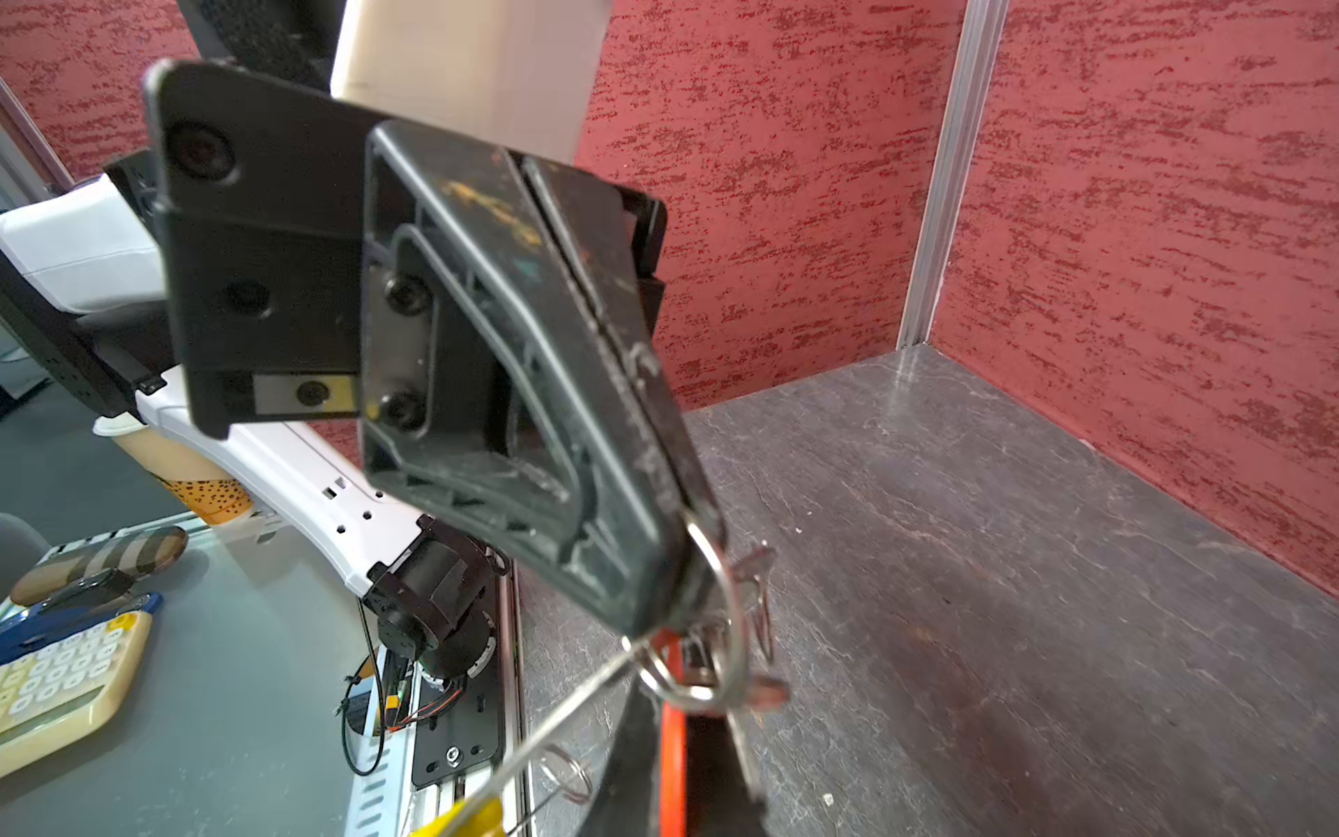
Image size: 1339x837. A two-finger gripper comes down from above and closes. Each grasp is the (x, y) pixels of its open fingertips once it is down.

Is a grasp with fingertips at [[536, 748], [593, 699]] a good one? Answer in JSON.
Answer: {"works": false, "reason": "finger_hits_object"}

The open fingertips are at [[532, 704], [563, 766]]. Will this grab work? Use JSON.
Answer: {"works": true}

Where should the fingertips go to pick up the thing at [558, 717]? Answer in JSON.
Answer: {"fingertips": [[554, 691], [594, 742]]}

